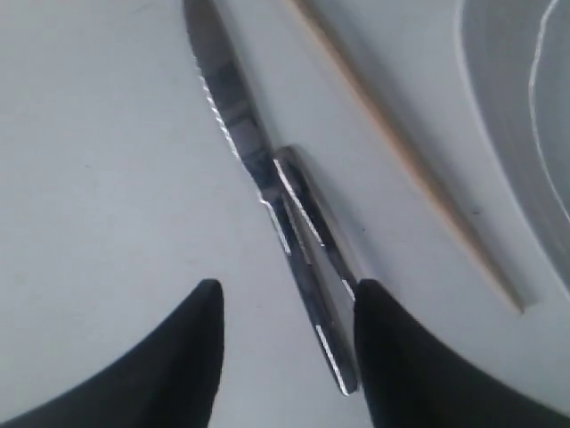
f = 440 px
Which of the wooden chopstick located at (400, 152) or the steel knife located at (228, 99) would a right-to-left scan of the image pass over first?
The wooden chopstick.
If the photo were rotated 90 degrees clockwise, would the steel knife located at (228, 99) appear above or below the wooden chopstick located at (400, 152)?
Above.
